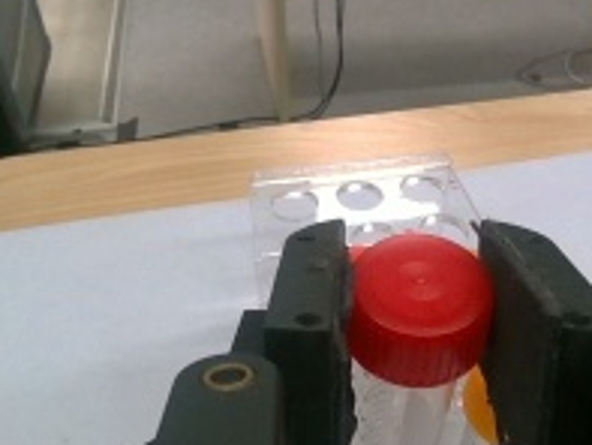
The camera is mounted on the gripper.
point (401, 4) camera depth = 2.27 metres
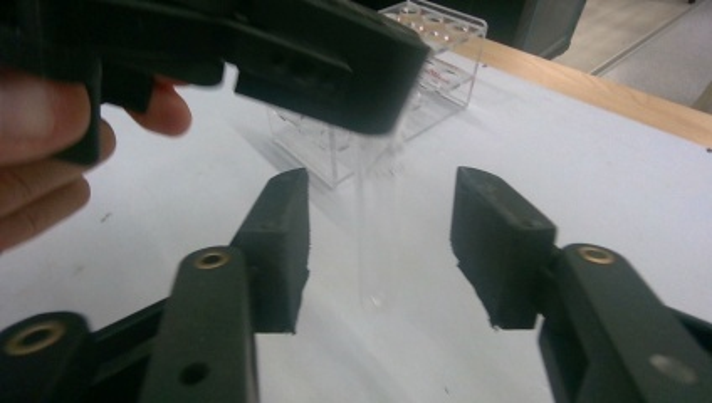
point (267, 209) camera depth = 0.08 metres
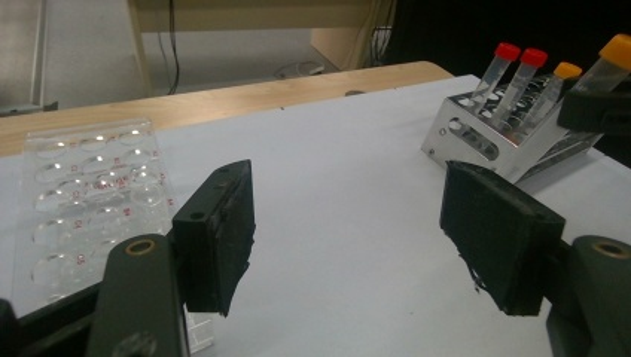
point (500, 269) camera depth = 0.08 metres
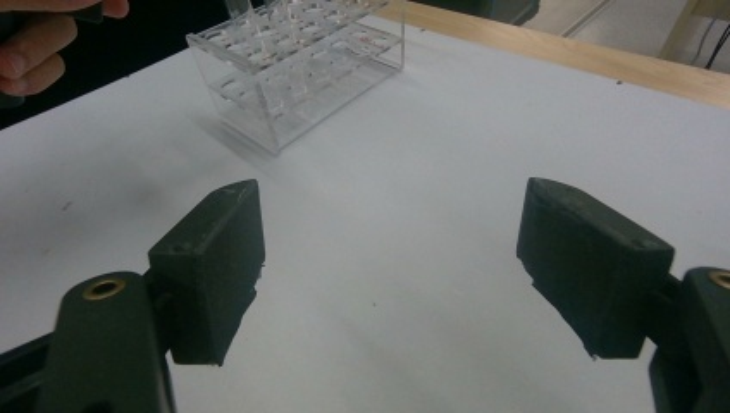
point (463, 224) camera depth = 0.23 metres
